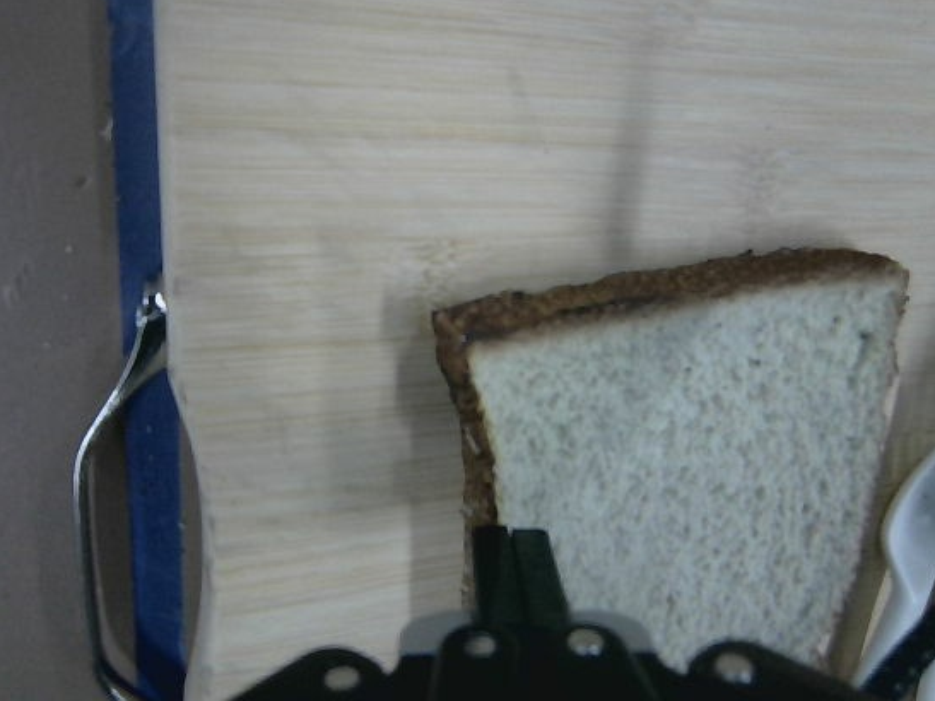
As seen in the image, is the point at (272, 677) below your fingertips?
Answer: Yes
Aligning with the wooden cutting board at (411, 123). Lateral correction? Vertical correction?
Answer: Left by 1.9 cm, up by 8.9 cm
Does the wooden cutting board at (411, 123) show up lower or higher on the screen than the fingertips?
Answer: Higher
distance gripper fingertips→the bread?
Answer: ~4.8 cm
